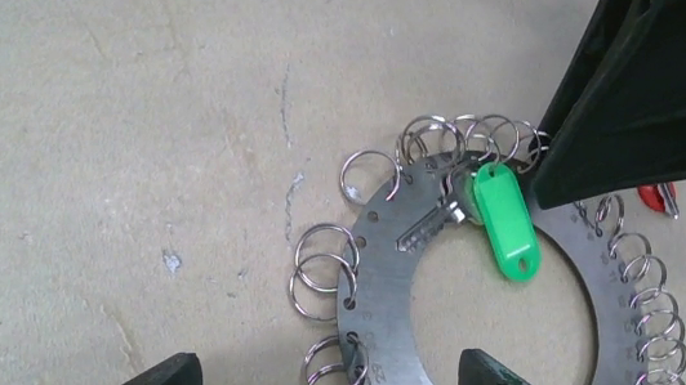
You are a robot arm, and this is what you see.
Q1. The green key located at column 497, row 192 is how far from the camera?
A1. 0.216m.

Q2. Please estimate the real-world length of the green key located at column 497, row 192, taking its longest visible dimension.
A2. 0.048m.

